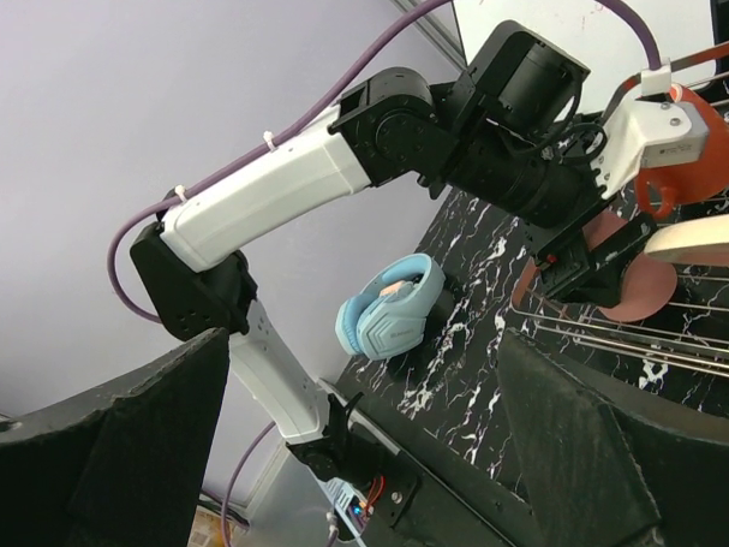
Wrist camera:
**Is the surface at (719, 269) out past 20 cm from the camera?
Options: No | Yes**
Yes

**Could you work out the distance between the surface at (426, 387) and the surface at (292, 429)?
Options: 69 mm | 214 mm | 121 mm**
214 mm

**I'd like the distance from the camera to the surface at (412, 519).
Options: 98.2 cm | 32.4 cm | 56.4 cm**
56.4 cm

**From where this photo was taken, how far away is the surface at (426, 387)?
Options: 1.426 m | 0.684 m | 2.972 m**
0.684 m

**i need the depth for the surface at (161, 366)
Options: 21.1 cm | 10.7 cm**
10.7 cm

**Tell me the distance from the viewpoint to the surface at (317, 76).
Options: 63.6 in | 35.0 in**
35.0 in

